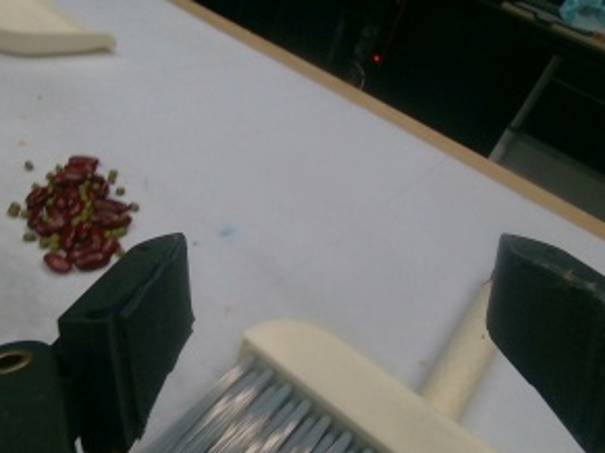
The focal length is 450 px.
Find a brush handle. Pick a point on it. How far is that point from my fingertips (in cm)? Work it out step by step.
Where the fingertips would meet: pixel (340, 275), depth ≈ 11.2 cm
Brush handle: pixel (460, 366), depth ≈ 23.4 cm
Forward = object depth − fingertip depth = 23.4 − 11.2 = 12.2 cm
Right of the fingertips ≈ 7.2 cm
Down from the fingertips ≈ 5.5 cm
Straight-line distance = √(forward² + right² + down²) = √(12.2² + 7.2² + 5.5²) = 15.2 cm
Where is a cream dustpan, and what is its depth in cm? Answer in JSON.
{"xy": [44, 38], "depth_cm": 35.8}
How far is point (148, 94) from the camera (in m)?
0.368
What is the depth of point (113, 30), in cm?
45.0
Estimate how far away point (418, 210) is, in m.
0.347
